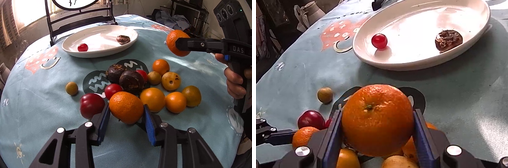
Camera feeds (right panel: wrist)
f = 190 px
Query: More than 2 cm wide: is that true of the mandarin seen at [377, 119]? Return a boolean.
Result: true
Query: What's the length of the vector from the white plate seen at [417, 32] to the mandarin seen at [377, 119]?
Result: approx. 27.3 cm
Query: How far away from the viewer does the white plate seen at [417, 32] sit?
Result: approx. 34.6 cm
